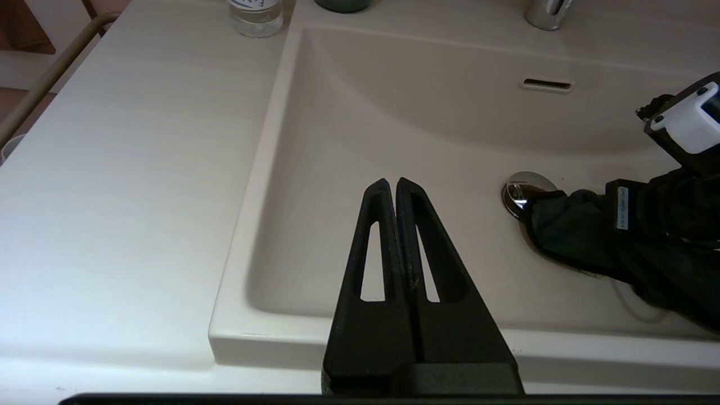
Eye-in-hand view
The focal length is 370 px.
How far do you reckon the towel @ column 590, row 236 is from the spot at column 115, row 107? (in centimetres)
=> 52.0
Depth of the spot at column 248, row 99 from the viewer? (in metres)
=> 0.414
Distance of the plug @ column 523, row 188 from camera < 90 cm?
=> yes
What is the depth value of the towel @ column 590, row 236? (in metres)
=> 0.377
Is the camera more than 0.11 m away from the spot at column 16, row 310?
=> yes
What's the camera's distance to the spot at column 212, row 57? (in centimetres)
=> 44.1
